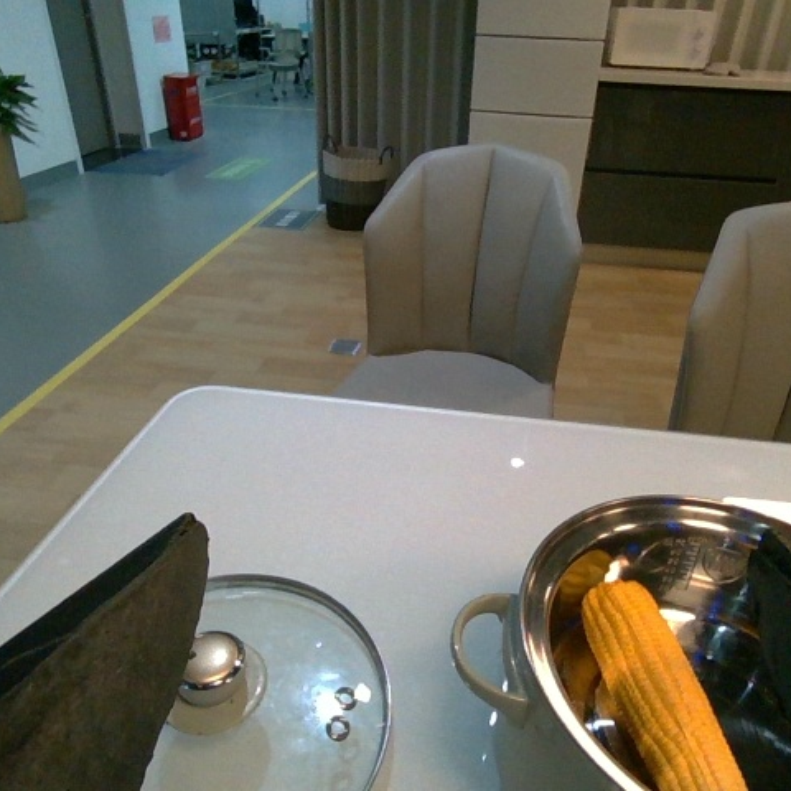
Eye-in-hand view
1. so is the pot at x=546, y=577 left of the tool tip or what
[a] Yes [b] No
b
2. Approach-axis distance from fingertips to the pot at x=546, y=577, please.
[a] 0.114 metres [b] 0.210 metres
b
